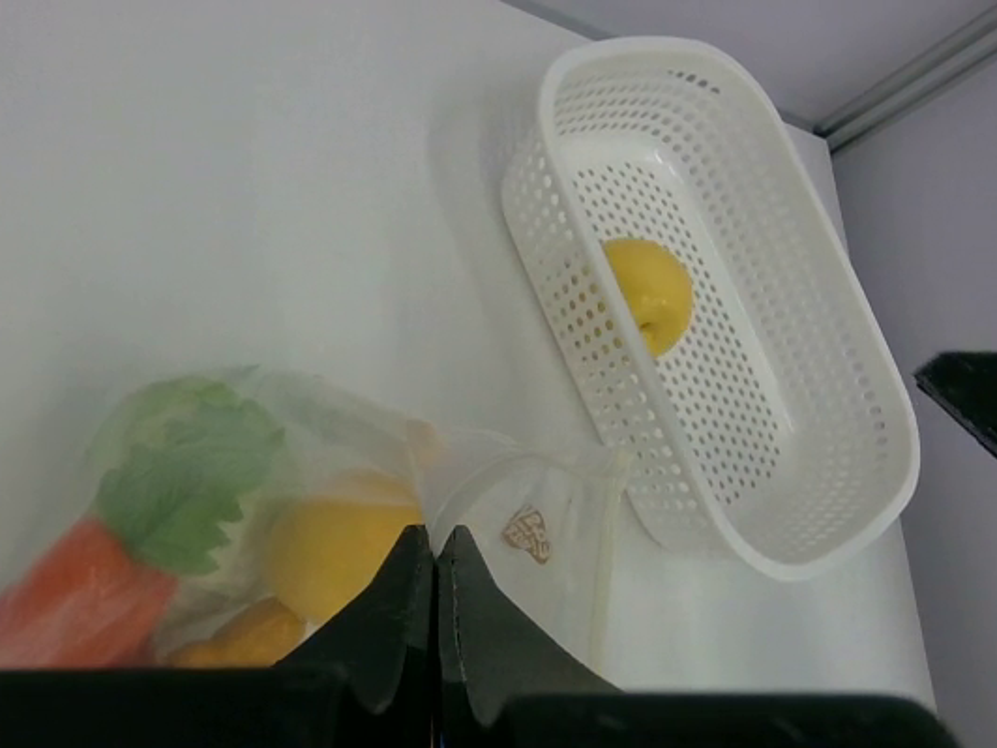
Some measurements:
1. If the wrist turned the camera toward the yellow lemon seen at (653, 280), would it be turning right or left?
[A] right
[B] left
A
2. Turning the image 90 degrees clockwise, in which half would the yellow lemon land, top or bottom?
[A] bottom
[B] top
A
